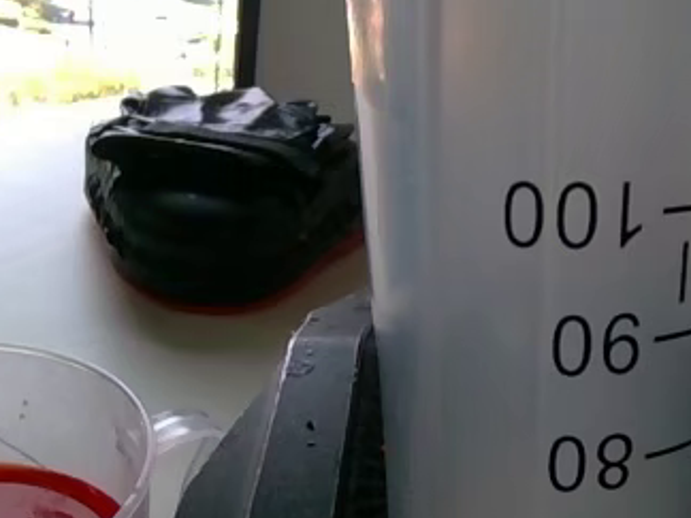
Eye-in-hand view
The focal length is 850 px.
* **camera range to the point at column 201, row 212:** 46.9 cm
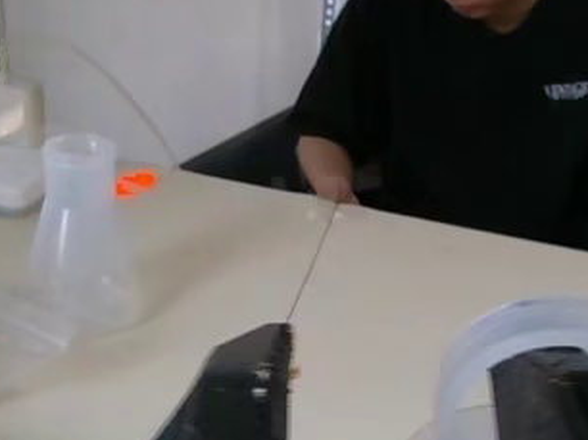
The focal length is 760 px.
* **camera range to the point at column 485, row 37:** 104.1 cm
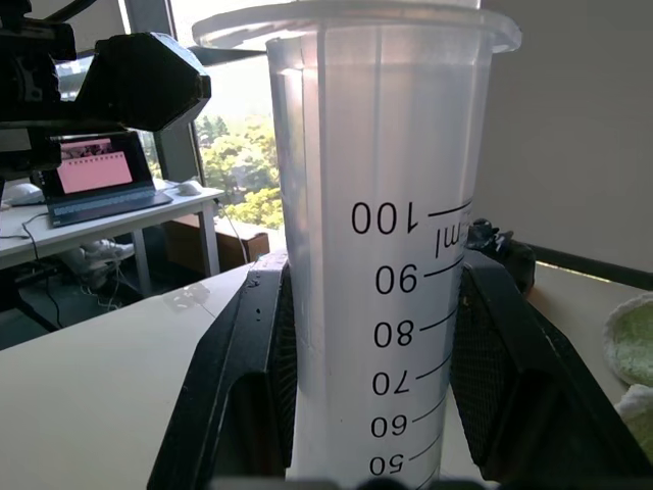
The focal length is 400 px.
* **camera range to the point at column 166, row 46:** 13.3 cm
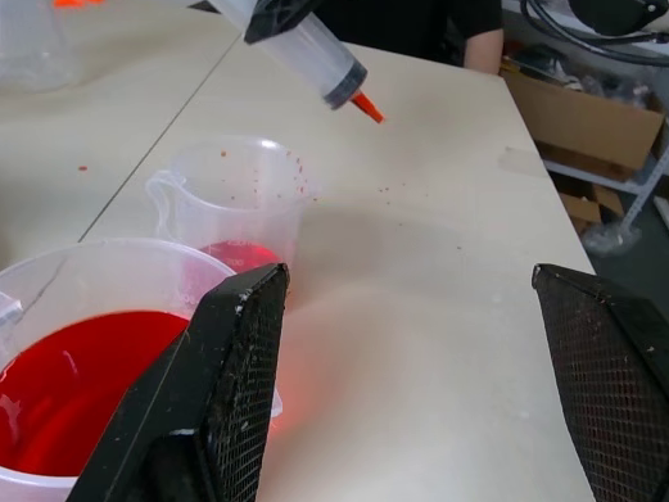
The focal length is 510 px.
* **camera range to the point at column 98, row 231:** 34.6 cm
